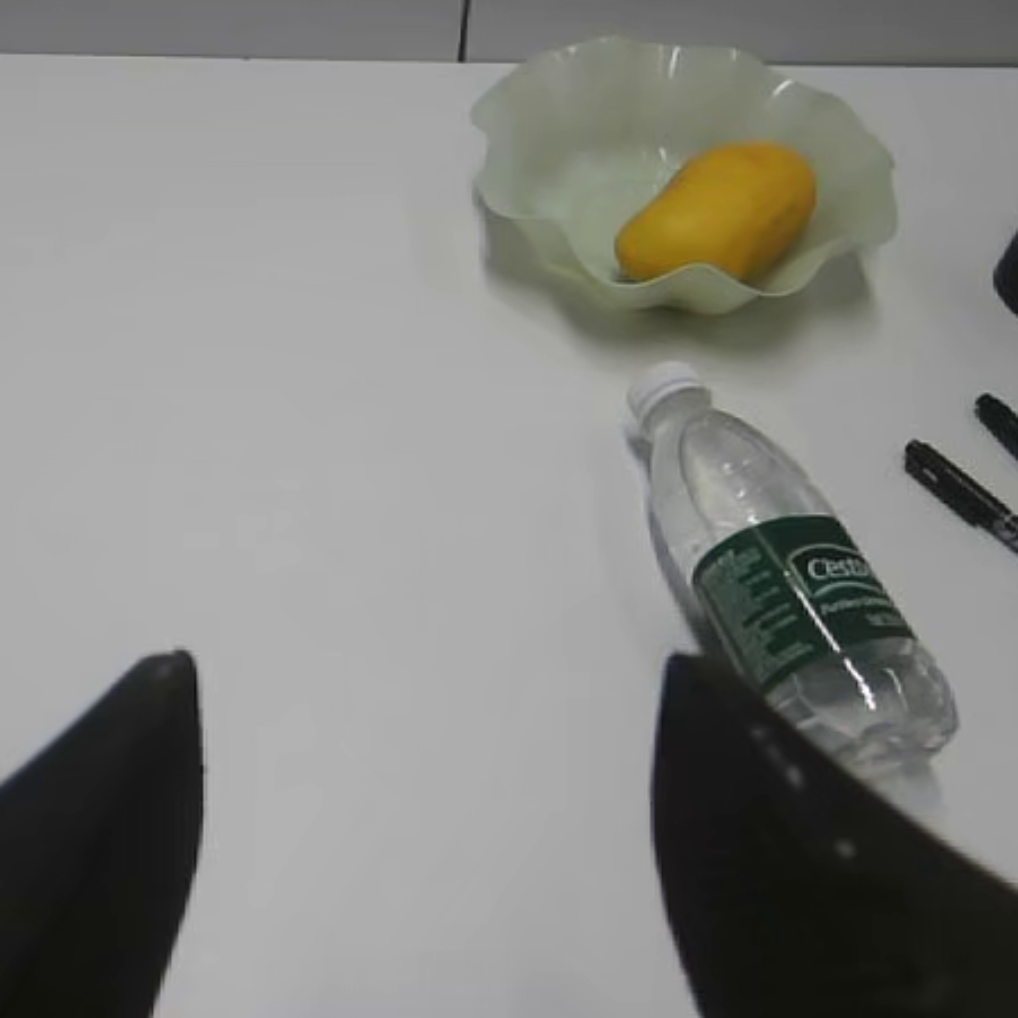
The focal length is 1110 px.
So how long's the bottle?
17cm

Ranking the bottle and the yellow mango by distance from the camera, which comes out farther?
The yellow mango

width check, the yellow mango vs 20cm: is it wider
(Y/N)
N

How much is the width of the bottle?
6cm

